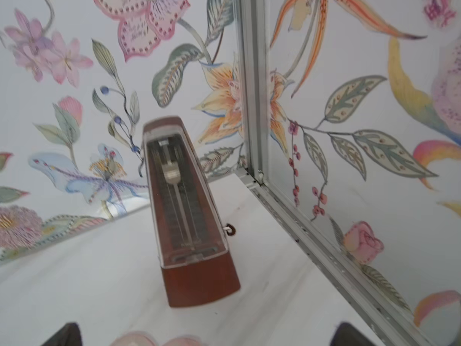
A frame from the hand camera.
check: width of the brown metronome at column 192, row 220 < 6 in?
Yep
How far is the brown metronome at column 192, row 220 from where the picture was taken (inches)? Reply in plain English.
10.6 in, roughly.
